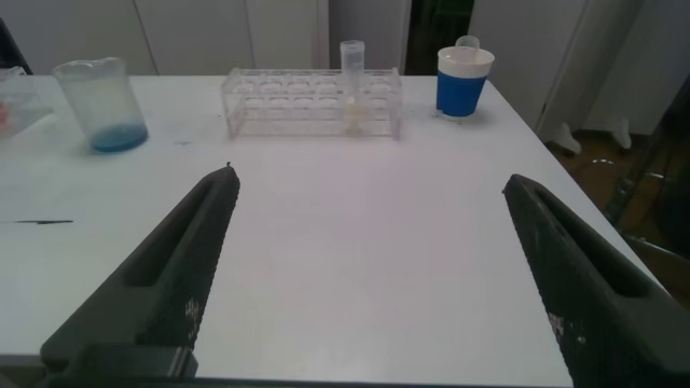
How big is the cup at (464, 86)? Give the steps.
Physical size ≈ 11.4 cm
Opposite edges: (464, 117), (466, 36)
Apparent size = √((466 − 464)² + (117 − 36)²) = 81 px
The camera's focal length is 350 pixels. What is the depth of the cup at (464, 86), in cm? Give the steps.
Distance = focal length × physical size ÷ apparent size = 350 × 11.4 ÷ 81 = 49.3 cm
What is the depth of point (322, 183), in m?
0.410
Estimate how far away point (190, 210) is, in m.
0.095
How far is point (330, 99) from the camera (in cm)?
50.3
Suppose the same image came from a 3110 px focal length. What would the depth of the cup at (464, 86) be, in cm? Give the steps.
Distance = focal length × physical size ÷ apparent size = 3110 × 11.4 ÷ 81 = 437.7 cm
